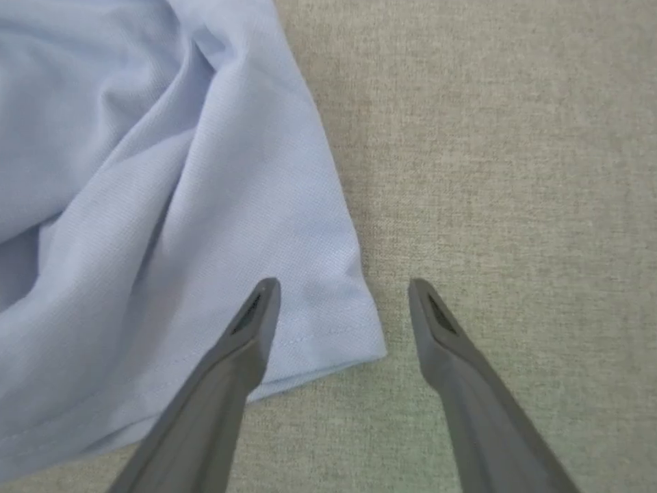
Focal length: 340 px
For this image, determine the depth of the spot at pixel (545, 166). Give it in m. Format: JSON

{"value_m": 0.133}

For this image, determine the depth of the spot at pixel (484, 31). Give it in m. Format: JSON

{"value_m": 0.153}

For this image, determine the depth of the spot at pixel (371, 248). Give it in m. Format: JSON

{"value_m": 0.131}

